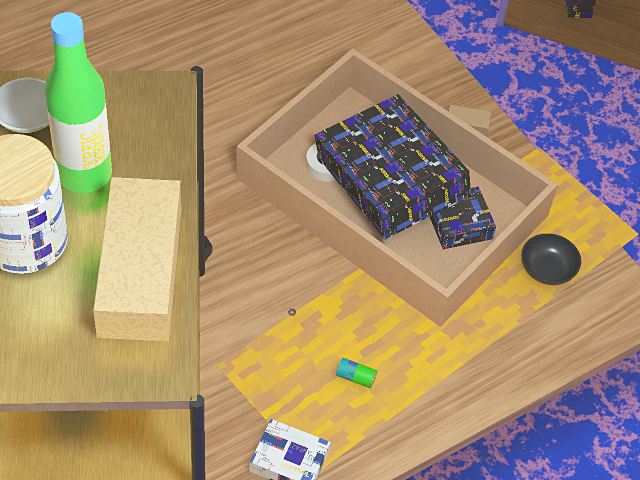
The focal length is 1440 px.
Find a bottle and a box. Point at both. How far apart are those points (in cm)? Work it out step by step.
Bottle: pixel (77, 110), depth ~ 145.0 cm
Box: pixel (289, 454), depth ~ 182.8 cm
Gap across the image ~ 45.2 cm
Depth gap = 182.8 - 145.0 = 37.8 cm
Total distance = sqrt(gap across the image**2 + depth gap**2) = sqrt(45.2**2 + 37.8**2) = 58.9 cm
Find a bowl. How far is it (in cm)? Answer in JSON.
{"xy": [23, 105], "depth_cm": 162.2}
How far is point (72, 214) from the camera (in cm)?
154.4
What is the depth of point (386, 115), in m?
2.085
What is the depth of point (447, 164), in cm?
200.4
